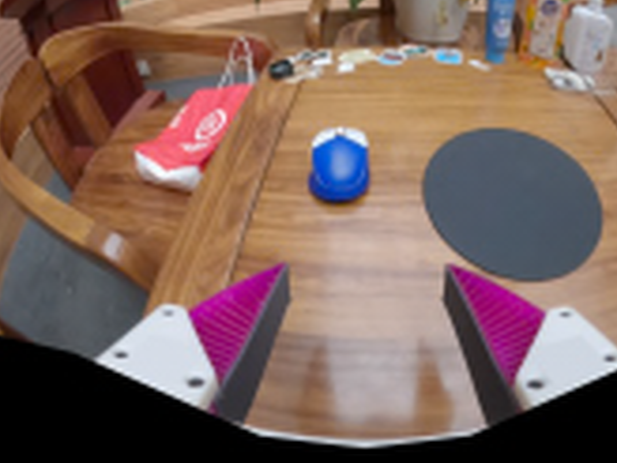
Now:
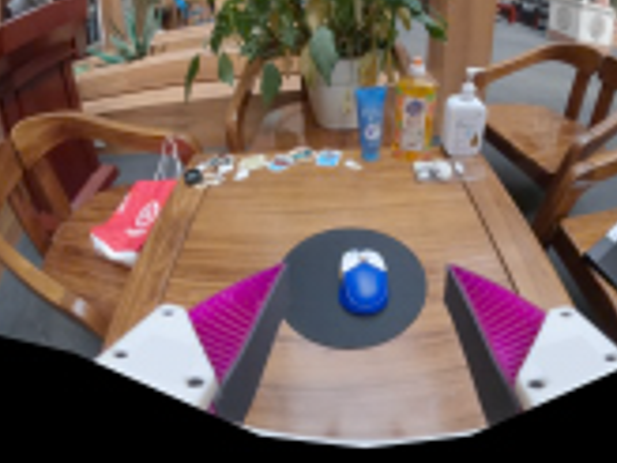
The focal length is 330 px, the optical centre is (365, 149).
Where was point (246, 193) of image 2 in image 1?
[354, 88]
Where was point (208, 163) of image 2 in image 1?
[299, 56]
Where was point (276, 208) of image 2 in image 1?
[400, 104]
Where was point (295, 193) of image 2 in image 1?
[419, 89]
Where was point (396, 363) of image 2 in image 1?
[589, 294]
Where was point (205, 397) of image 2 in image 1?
on the gripper
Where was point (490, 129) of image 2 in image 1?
hidden
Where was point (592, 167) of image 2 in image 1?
out of view
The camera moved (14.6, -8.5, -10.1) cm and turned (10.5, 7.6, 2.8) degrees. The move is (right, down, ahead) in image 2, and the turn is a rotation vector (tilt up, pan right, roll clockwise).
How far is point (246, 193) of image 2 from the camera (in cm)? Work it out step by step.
Match in image 1: (354, 88)
Lens distortion: too large to triangulate
Depth by eye ≈ 60.4 cm
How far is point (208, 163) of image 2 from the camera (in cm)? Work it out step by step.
Match in image 1: (299, 56)
Lens distortion: too large to triangulate
Depth by eye ≈ 69.1 cm
